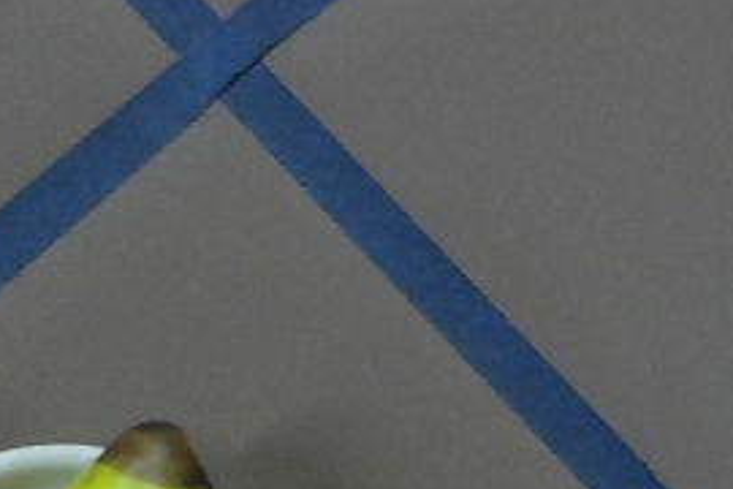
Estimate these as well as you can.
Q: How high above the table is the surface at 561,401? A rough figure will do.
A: Relative to the table, the height of the surface at 561,401 is 0 cm.
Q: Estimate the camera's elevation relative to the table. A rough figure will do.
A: The camera is 20 cm above the table.
